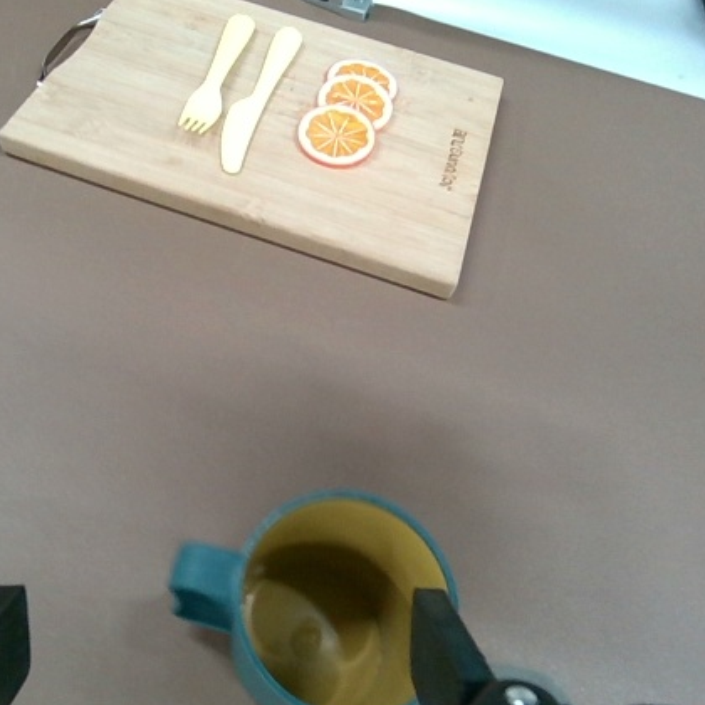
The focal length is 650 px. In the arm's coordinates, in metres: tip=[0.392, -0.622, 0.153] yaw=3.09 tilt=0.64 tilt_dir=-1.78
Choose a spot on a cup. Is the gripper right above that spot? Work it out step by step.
Cup: pixel (331, 628)
Going straight down, the gripper lands at: (201, 691)
Error right in the picture ≈ 0.061 m
Error up in the picture ≈ 0.026 m
Picture right, in the arm's axes = (cos(yaw), sin(yaw)) = (cos(3.09), sin(3.09)) = (-0.999, 0.052)
Picture up, in the arm's axes = (-sin(yaw), cos(yaw)) = (-0.052, -0.999)
Move = error right × picture right + error up × picture up = 0.061 × (-0.999, 0.052) + 0.026 × (-0.052, -0.999) = (-0.062, -0.023) m
Target = tip + move = (0.392, -0.622) + (-0.062, -0.023) = (0.330, -0.645) m
Distance to move = √((-0.062)² + (-0.023)²) = 0.066 m
Lined up (within 0.02 m)? 0.066 ≥ 0.02, so no
